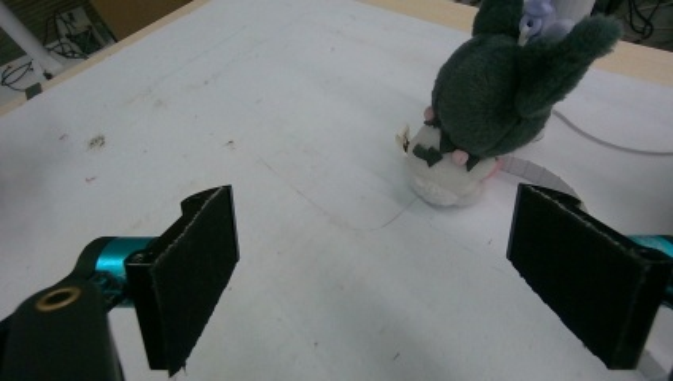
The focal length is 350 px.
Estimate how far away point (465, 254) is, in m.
0.21
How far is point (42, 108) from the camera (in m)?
0.42
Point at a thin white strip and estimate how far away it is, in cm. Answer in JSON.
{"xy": [530, 169], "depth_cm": 22.4}
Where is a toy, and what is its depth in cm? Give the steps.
Location: (494, 103)
Endpoints: (455, 54), (541, 129)
Size in pixels = sqrt((541 - 455)^2 + (129 - 54)^2) = 114 px
Physical size: about 5.6 cm
Distance from the camera = focal length * physical size / size in pixels = 350 * 5.6 / 114 = 17.2 cm
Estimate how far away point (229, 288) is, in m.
0.22
